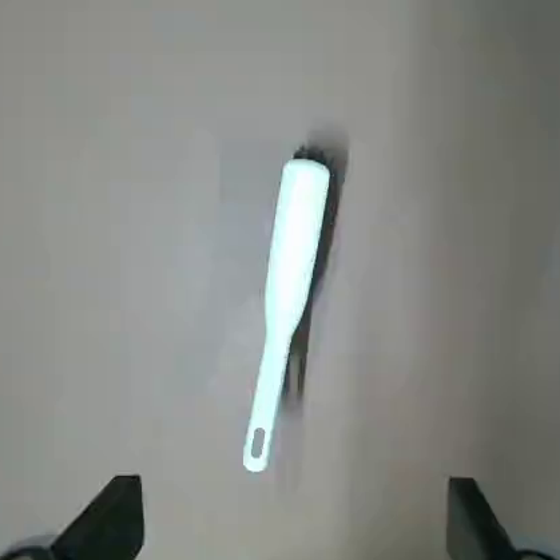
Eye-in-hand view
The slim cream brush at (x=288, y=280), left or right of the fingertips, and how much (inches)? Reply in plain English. With respect to the gripper tips, the lateral displacement of the slim cream brush at (x=288, y=280) is 1.2 in left.
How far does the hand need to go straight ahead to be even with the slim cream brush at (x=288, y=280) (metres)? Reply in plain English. The along-axis distance from the fingertips to the slim cream brush at (x=288, y=280) works out to 0.300 m.
